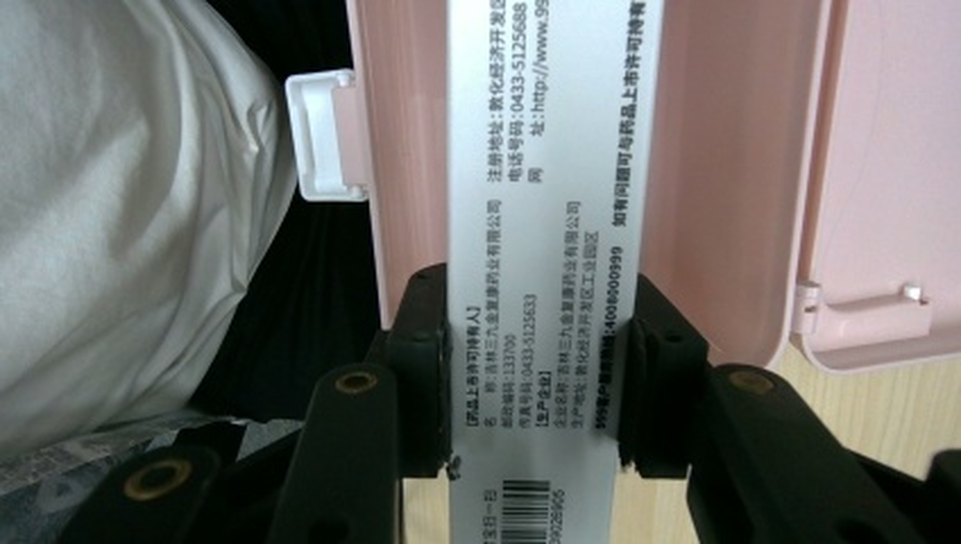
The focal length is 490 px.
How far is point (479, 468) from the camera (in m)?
0.090
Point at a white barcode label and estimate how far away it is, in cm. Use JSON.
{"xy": [551, 60], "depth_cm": 7.3}
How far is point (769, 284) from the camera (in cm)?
19.7
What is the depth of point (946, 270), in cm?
23.4
